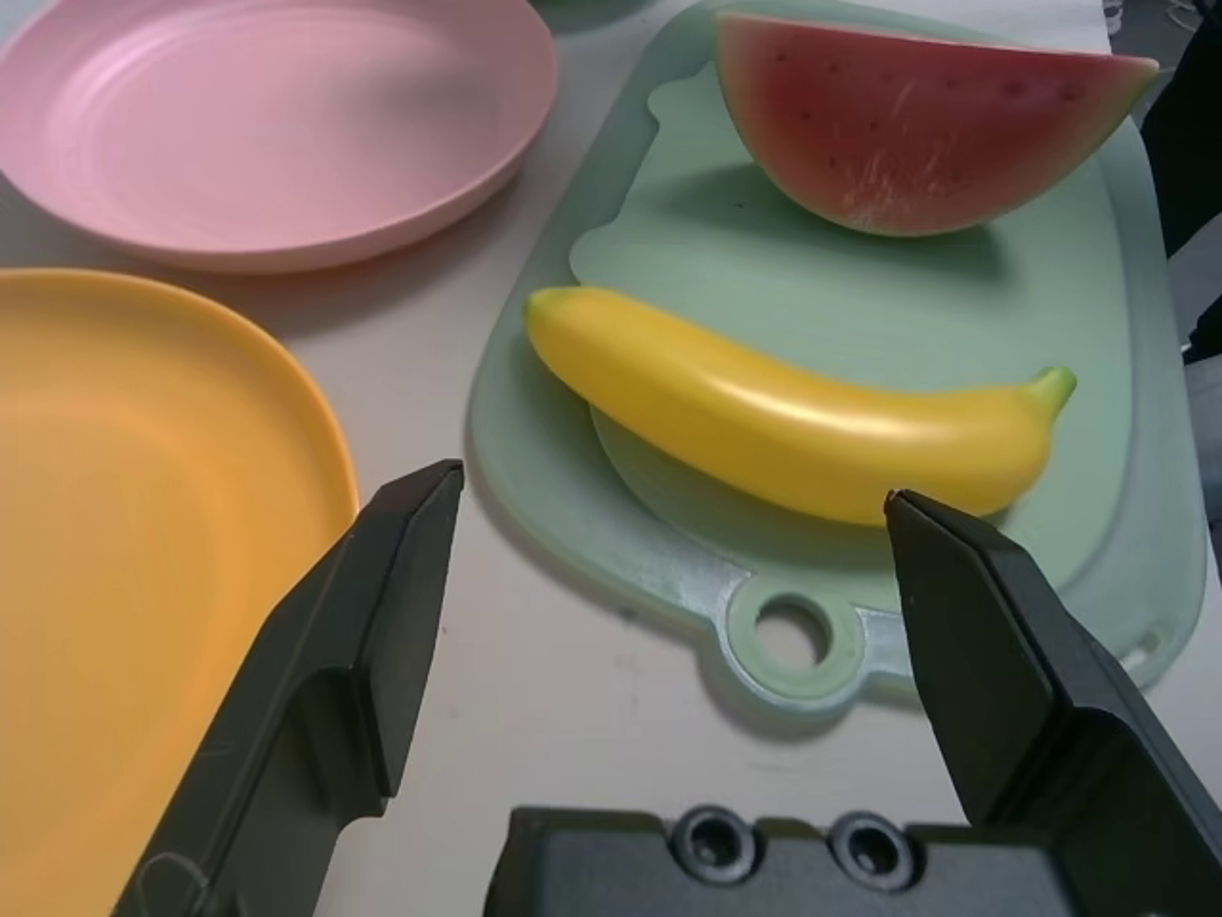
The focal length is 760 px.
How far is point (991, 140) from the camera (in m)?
0.25
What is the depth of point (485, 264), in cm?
26.8
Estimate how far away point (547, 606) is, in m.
0.20
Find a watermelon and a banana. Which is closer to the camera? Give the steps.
Watermelon: pixel (898, 134), depth ≈ 25.8 cm
Banana: pixel (816, 444), depth ≈ 19.5 cm
Comparison: 19.5 < 25.8
Closer to the camera: banana
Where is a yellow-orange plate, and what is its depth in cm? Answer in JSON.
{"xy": [176, 469], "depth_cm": 21.1}
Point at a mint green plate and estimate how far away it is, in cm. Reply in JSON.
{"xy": [669, 218], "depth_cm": 28.3}
